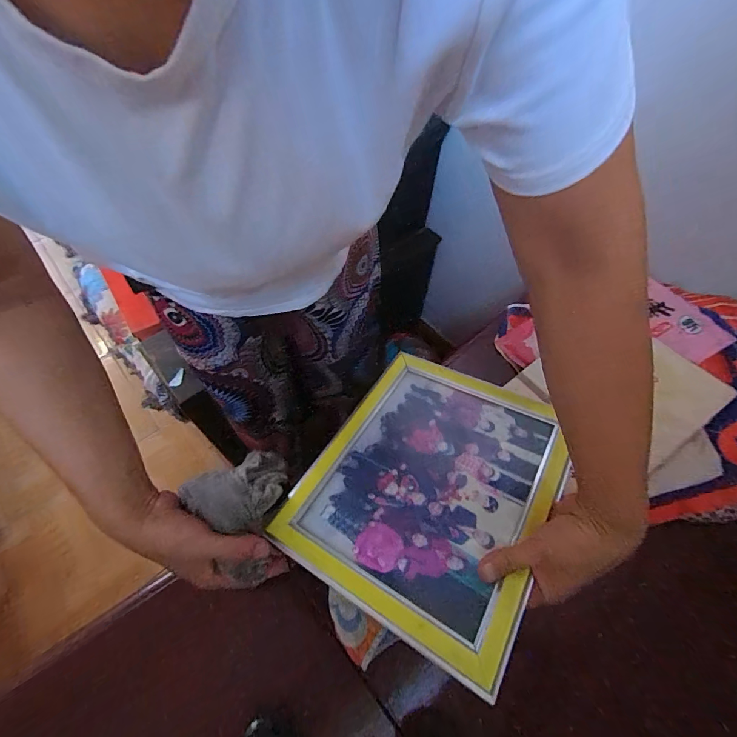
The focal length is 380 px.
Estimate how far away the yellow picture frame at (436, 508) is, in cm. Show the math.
Edge pixels: (269, 523), (499, 693)
True span ≈ 31.7 cm
Span in pixels = √((499 − 269)² + (693 − 523)²) = 286 px
Distance from the camera = focal length × true span / span in pixels = 380 × 31.7 / 286 = 42.1 cm
